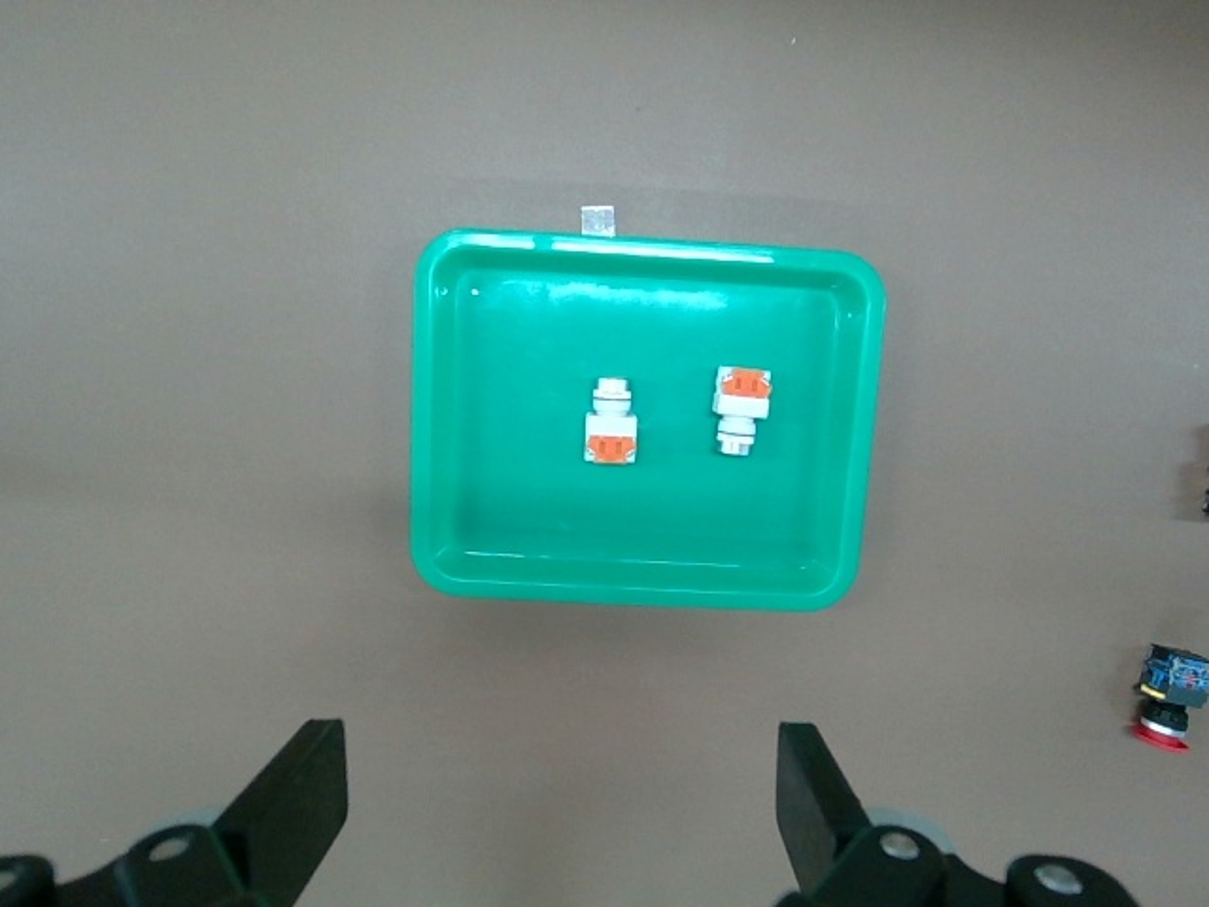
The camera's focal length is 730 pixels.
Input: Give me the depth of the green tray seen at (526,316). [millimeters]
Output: approximately 539 mm
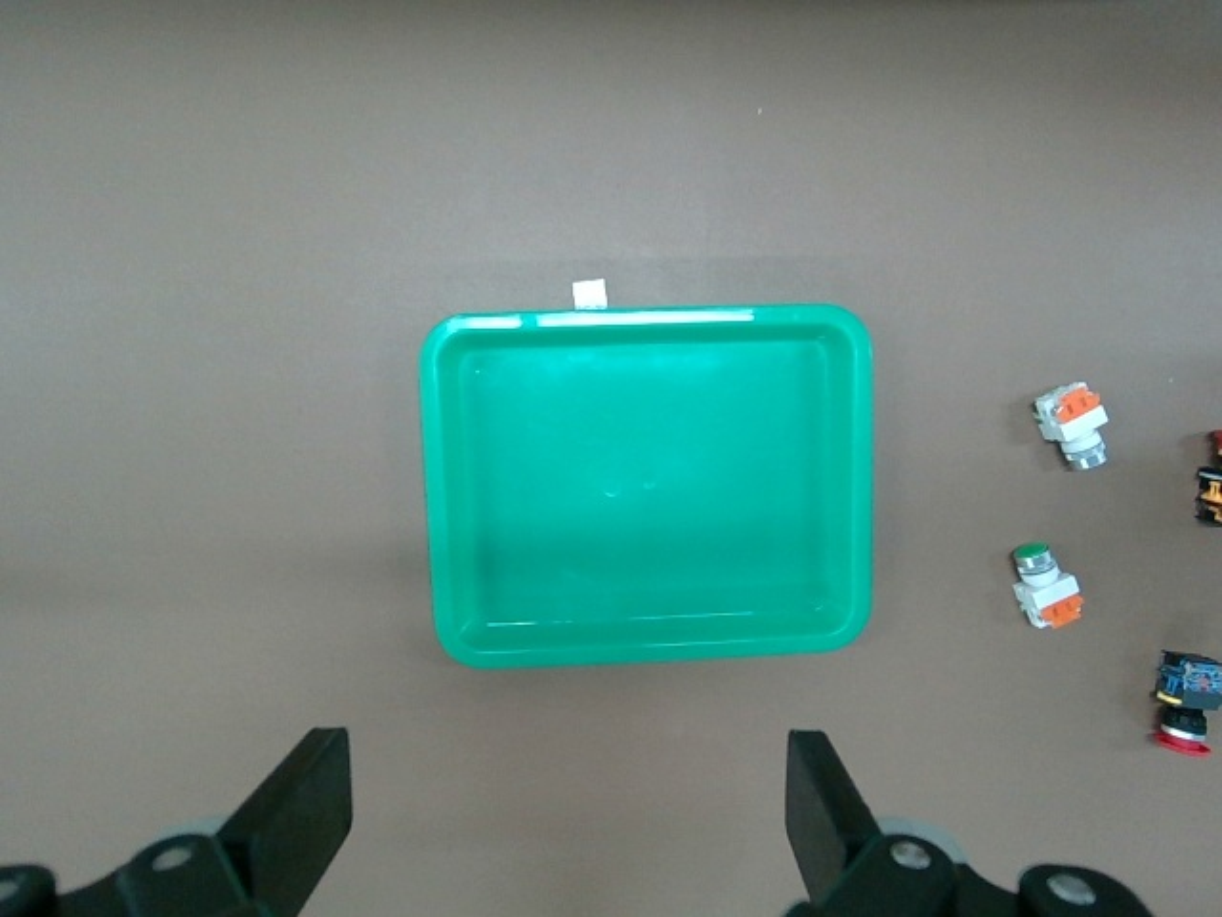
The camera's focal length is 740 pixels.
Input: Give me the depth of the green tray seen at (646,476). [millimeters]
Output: approximately 577 mm
